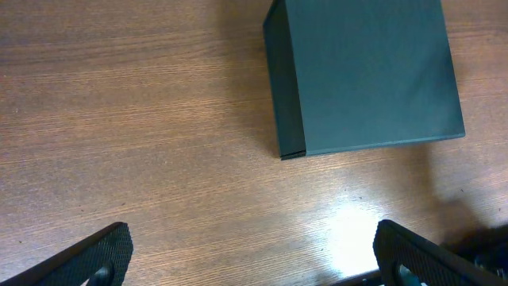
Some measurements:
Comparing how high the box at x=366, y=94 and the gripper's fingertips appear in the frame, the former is higher.
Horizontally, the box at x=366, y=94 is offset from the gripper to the right.
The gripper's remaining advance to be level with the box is 0.197 meters.
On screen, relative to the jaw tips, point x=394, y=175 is higher.
